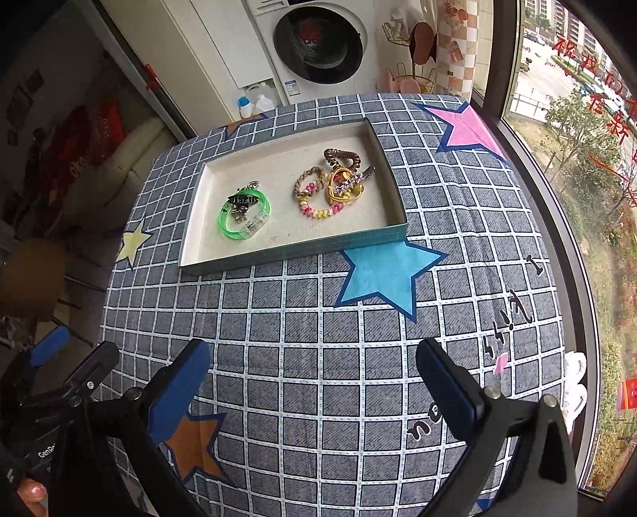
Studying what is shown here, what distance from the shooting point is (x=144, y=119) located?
3.149ft

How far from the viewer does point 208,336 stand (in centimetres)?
28.4

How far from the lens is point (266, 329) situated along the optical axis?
0.271 meters

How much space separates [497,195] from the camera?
258 millimetres

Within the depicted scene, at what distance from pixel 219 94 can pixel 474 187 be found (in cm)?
124.1

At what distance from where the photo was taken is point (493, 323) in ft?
0.682

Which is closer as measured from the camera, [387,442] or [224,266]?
[387,442]

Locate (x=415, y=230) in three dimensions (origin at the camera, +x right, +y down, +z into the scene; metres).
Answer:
(0.123, -0.049, 0.271)

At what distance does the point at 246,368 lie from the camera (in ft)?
0.845

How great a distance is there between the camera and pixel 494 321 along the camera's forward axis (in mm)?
208

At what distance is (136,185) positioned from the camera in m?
0.929

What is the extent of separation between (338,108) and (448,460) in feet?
1.865

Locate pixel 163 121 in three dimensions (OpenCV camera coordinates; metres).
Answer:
(-0.845, -0.858, 1.014)

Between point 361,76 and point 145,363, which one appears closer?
point 145,363

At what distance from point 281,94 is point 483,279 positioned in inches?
60.20

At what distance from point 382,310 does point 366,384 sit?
0.079 meters

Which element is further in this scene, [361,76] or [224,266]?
[361,76]

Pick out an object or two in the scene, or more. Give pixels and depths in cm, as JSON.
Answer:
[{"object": "tray", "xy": [295, 248], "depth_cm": 26.8}, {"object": "dark hair clip", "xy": [243, 199], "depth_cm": 32.4}]
